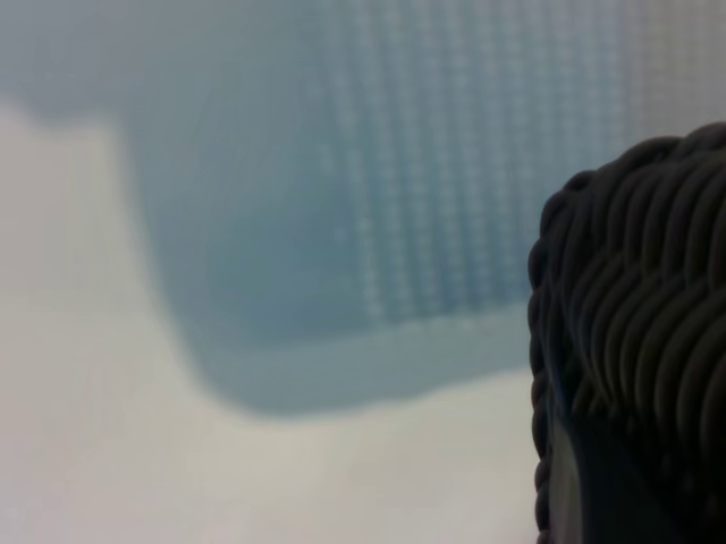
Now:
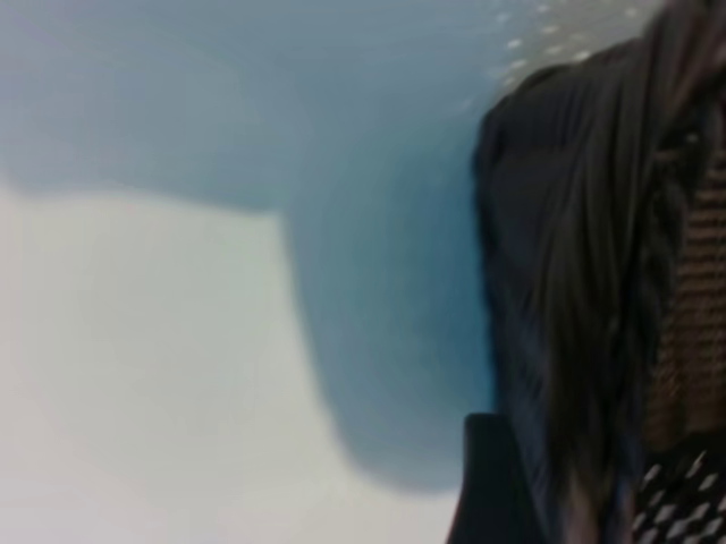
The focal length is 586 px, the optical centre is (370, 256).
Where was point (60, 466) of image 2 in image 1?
[176, 390]
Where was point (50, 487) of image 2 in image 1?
[164, 408]
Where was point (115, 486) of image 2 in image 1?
[208, 417]
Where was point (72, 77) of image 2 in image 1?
[265, 109]
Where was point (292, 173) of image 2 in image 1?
[379, 194]
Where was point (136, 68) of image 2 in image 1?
[303, 110]
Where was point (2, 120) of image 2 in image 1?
[218, 128]
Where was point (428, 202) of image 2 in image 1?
[461, 231]
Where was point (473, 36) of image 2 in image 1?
[502, 125]
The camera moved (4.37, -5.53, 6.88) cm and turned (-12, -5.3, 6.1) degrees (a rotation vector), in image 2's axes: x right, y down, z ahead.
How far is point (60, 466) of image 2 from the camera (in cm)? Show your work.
In image 1: (176, 390)
Lens distortion: small
Without the rotation = (176, 390) rotated by (12, 5.3, -6.1) degrees = (247, 279)
Disparity in x = 247 - 60 = 187 px
Pixels from centre = 247 - 370 = -123 px
Depth = (focal length * move right - pixels from centre * move ahead) / disparity = (586 * 4.37 - (-123) * 6.88) / 187 = (2560.82 - (-846.24)) / 187 = 3407.06 / 187 = 18.2 cm
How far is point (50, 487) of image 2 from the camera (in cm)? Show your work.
In image 1: (164, 408)
Lens distortion: small
Without the rotation = (164, 408) rotated by (12, 5.3, -6.1) degrees = (239, 297)
Disparity in y = 297 - 487 = -190 px
Pixels from centre = 297 - 256 = 41 px
Depth = (focal length * move down - pixels from centre * move ahead) / disparity = (586 * (-5.53) - 41 * 6.88) / (-190) = (-3240.58 - 282.08) / (-190) = -3522.66 / (-190) = 18.5 cm
